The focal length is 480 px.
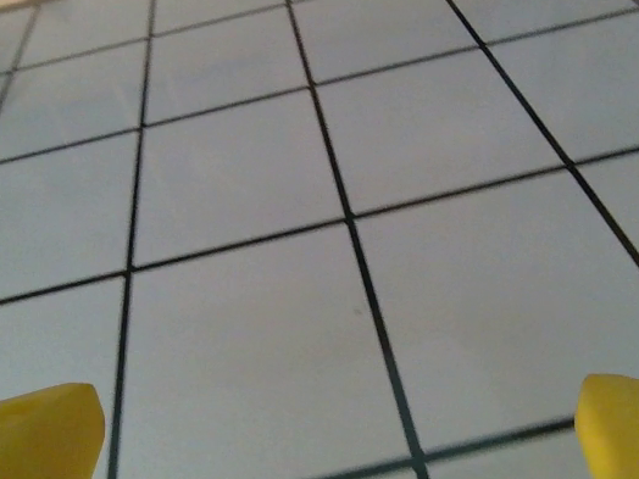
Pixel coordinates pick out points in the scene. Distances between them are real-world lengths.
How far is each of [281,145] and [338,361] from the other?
0.120m

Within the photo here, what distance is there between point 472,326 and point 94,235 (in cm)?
17.5

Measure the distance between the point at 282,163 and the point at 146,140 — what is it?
0.084 meters

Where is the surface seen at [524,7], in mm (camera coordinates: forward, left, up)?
(288, -126, 142)

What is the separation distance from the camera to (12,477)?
71 mm

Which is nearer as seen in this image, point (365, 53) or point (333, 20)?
point (365, 53)

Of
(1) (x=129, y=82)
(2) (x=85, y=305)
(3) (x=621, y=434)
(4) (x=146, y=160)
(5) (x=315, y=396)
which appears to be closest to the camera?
(3) (x=621, y=434)

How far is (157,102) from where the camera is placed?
0.938 feet

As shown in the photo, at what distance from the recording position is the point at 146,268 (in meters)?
0.215

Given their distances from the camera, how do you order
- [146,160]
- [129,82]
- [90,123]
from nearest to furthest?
[146,160]
[90,123]
[129,82]

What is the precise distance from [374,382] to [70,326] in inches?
5.04

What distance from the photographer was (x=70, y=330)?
200 millimetres

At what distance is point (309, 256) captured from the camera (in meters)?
0.204

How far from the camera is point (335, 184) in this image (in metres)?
0.225

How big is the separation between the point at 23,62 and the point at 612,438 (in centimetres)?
40.1

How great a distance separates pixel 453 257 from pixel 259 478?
10.7 cm

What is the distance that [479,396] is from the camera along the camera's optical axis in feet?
0.524

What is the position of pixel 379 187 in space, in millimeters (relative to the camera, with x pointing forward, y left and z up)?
(221, -28, 24)

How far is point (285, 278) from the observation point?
19.9 centimetres

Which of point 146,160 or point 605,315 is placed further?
point 146,160

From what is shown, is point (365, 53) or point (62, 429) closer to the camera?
point (62, 429)

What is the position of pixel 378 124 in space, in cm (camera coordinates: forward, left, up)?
(24.6, -3.0, 5.9)

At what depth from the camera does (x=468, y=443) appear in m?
0.152
